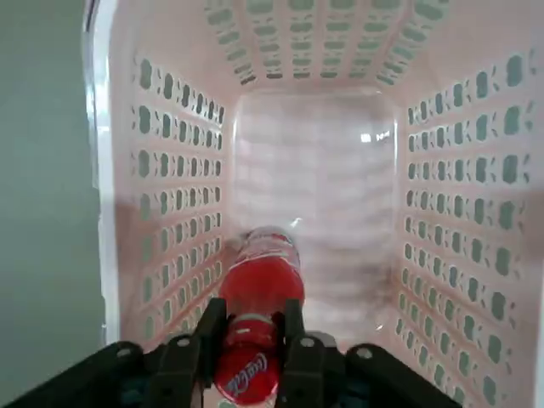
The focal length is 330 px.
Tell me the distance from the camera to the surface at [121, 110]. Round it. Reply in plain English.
The camera is 15 centimetres from the surface at [121, 110].
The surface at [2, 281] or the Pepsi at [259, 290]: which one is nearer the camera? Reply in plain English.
Going with the Pepsi at [259, 290].
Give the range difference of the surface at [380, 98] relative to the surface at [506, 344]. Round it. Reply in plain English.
Just about 13 centimetres.
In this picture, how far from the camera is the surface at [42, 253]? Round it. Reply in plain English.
It's roughly 33 centimetres from the lens.
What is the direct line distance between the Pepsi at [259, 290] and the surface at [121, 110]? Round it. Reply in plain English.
Just about 11 centimetres.
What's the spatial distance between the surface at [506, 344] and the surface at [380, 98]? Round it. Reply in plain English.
About 20 centimetres apart.
